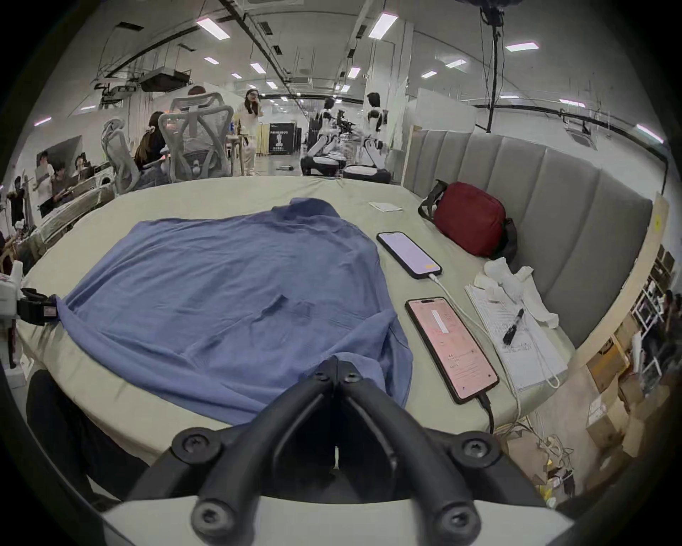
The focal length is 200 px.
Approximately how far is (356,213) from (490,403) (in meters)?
0.55

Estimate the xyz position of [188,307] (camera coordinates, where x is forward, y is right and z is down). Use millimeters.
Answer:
(226, -210, 47)

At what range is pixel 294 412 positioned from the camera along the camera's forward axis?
62 mm

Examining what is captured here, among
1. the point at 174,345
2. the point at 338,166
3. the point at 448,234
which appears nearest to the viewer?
the point at 174,345

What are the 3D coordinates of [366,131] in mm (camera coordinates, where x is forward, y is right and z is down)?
(2366, 346, -1972)

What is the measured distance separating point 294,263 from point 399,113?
3.92 m

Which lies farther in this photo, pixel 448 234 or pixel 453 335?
pixel 448 234

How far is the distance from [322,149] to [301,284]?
3.97 metres

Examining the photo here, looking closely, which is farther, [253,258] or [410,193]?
[410,193]

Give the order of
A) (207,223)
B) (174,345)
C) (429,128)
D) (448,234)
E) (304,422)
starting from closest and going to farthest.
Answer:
(304,422) < (174,345) < (207,223) < (448,234) < (429,128)

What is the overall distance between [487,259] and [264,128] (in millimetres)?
7603

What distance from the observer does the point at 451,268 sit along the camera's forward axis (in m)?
0.39

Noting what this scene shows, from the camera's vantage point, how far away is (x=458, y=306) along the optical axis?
28.7 cm

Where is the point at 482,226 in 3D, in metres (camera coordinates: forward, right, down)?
(0.419, 0.355, -0.116)

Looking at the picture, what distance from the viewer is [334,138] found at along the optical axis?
3.23m

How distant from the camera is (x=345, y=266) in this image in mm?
347

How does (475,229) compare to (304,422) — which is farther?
(475,229)

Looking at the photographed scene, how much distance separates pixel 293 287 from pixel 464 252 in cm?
43.2

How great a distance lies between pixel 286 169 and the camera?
3858 mm

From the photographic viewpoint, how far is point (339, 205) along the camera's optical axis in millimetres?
620

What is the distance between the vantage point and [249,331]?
21.8cm

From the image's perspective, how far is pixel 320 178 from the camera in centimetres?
97.6

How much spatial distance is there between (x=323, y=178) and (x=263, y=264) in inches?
32.06
